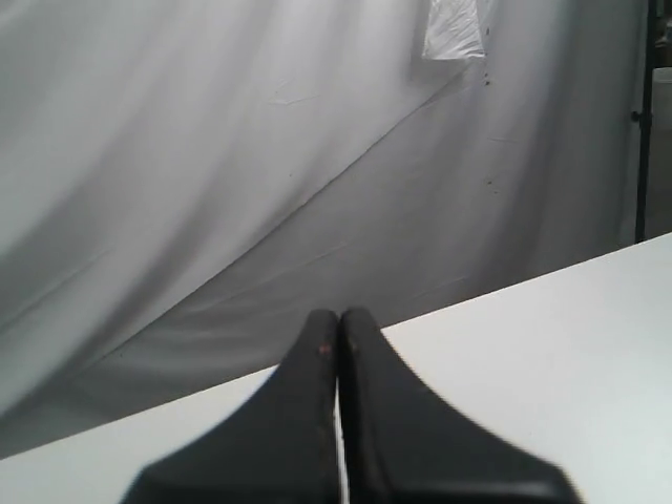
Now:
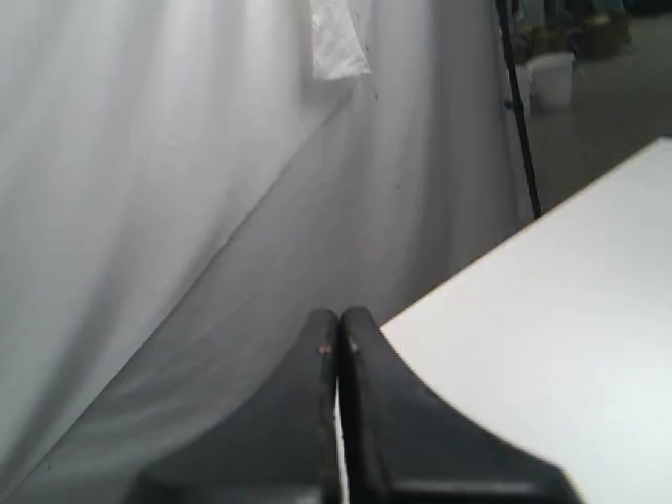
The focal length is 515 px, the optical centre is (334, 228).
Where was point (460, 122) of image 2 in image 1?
[575, 125]
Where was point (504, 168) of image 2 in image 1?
[616, 182]
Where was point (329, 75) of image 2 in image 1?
[439, 55]
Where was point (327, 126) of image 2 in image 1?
[427, 107]
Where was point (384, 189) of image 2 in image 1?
[474, 180]
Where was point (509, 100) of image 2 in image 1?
[638, 110]
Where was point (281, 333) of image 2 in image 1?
[342, 294]
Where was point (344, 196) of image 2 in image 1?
[430, 179]
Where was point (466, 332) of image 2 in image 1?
[488, 341]
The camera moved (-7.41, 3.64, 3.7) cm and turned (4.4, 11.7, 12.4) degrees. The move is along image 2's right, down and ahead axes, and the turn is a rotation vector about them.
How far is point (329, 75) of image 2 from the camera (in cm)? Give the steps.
In image 1: (439, 55)
Lens distortion: small
Without the rotation = (439, 55) rotated by (-4.4, -11.7, -12.4) degrees = (298, 93)
Parallax in x = 298 - 329 = -31 px
Pixels from centre = 298 - 334 = -36 px
Depth = (focal length · move right - pixels from centre · move ahead) / parallax = (515 · (-7.41) - (-36) · 3.7) / (-31) = (-3816.15 - (-133.2)) / (-31) = -3682.95 / (-31) = 118.8 cm
